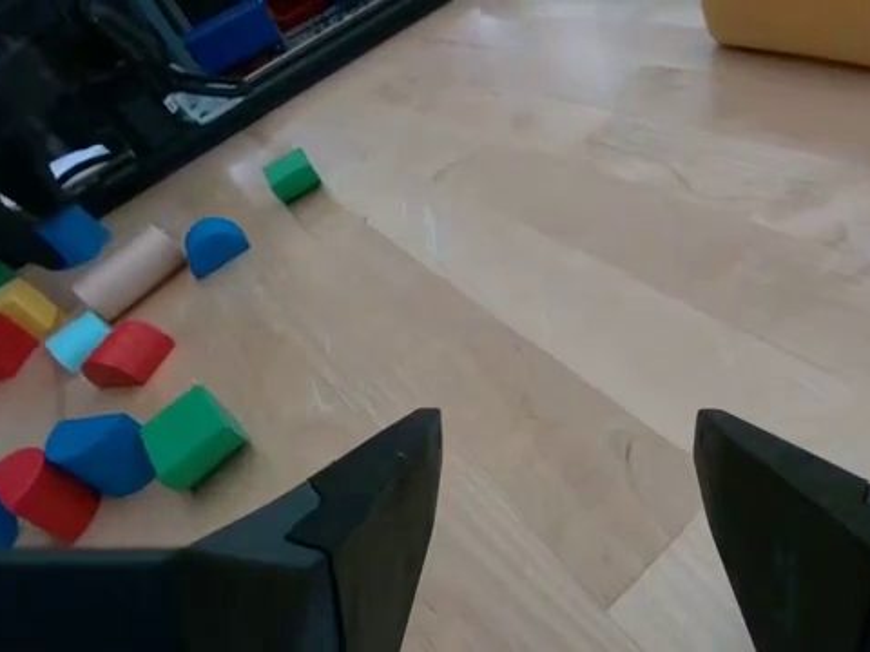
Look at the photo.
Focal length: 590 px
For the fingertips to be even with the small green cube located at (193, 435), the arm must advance 0.099 m.
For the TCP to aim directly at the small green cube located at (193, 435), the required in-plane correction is 0.132 m left and 0.061 m down.
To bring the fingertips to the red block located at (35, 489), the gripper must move 0.192 m left, 0.080 m down and 0.091 m forward.
